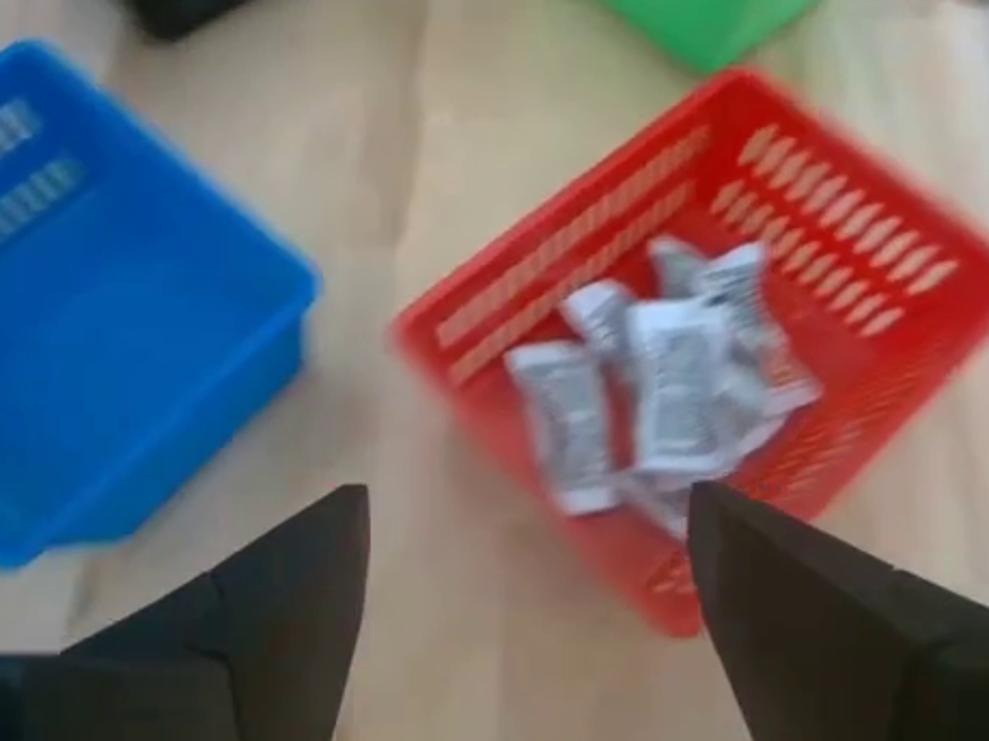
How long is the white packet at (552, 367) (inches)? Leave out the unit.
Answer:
2.3
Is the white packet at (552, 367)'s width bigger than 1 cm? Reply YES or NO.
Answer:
YES
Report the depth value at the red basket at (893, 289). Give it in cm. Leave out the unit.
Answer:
23.2
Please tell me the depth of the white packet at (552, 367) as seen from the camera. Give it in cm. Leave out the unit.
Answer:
24.0
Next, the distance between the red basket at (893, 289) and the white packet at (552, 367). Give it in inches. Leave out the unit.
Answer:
4.6
